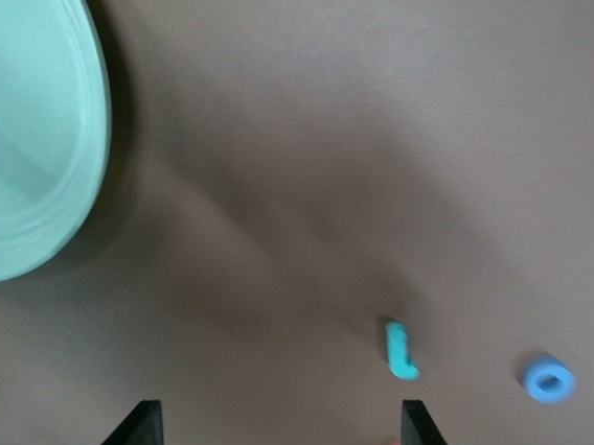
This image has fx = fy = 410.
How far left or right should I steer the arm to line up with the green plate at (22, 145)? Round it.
0.13m left
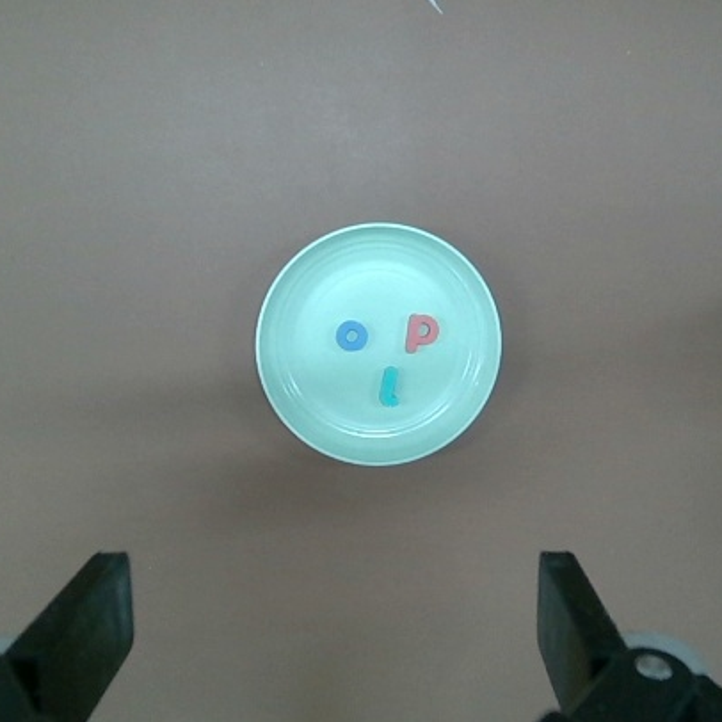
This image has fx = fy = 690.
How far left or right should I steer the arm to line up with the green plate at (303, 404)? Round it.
0.05m left
